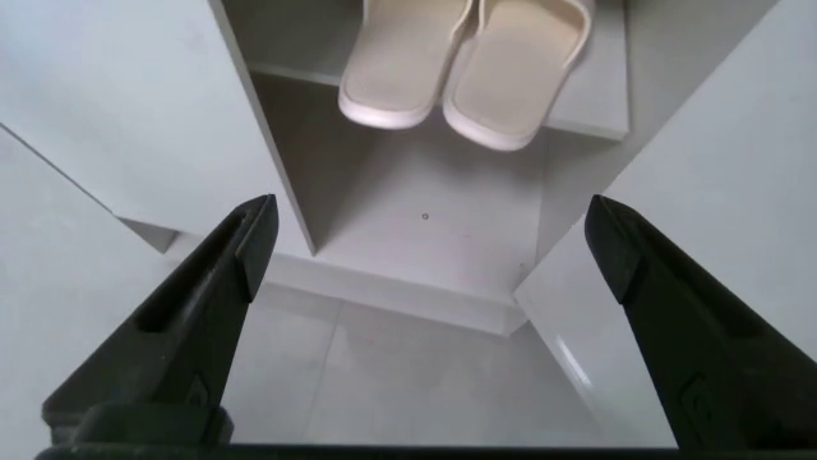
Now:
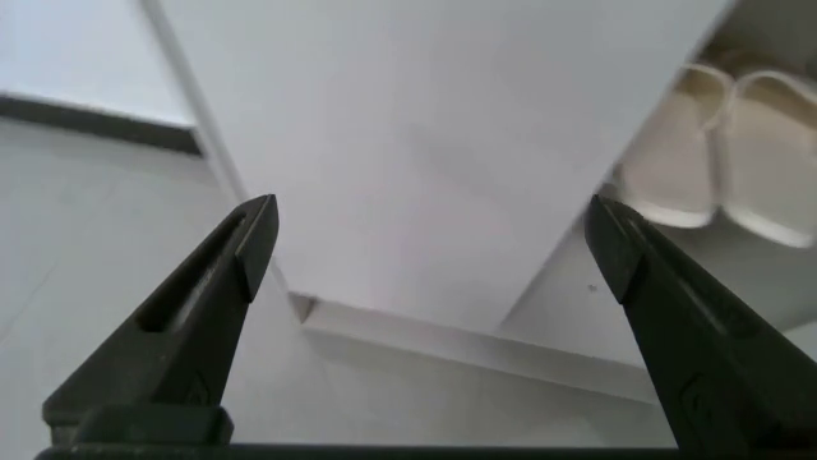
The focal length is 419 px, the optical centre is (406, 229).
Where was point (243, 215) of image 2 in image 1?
on the gripper
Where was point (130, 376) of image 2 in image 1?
on the gripper
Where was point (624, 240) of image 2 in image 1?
on the gripper
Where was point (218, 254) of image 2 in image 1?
on the gripper
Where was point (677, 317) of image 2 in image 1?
on the gripper
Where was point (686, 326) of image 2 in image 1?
on the gripper
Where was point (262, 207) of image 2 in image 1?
on the gripper
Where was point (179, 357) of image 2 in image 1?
on the gripper
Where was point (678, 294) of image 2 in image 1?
on the gripper
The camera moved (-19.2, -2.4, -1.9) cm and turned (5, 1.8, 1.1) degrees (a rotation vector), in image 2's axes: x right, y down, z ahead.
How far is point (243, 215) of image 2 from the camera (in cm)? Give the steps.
Same point in image 1: it moves with the camera, so can't triangulate
Estimated depth ≈ 11.3 cm
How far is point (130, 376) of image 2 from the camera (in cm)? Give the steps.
Same point in image 1: it moves with the camera, so can't triangulate
Estimated depth ≈ 6.7 cm
